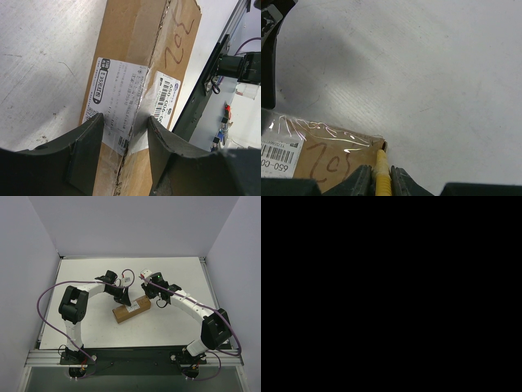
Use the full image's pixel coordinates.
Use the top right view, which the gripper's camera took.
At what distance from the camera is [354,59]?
0.894 ft

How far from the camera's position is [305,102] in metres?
0.256

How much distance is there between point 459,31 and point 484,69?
0.062 meters

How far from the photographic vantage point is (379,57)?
0.912 ft

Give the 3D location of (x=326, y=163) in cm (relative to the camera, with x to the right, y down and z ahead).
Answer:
(-6.4, 6.4, 20.6)

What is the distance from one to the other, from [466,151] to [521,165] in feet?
0.262

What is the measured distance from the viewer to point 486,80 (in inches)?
11.75

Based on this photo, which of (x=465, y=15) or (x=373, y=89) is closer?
(x=373, y=89)

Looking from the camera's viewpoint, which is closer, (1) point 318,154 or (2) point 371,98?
(1) point 318,154

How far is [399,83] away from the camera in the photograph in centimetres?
27.8

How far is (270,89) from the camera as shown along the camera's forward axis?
0.205 meters

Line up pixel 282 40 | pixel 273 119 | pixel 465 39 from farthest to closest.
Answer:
pixel 465 39 → pixel 282 40 → pixel 273 119

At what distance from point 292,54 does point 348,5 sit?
9.6cm

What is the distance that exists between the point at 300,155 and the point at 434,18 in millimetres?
239

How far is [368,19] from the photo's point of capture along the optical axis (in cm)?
28.1

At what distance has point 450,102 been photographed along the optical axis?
0.940 feet

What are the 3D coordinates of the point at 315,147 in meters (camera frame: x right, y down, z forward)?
(-0.072, 0.047, 0.200)

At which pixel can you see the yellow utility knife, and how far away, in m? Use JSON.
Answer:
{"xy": [382, 183], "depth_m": 0.110}
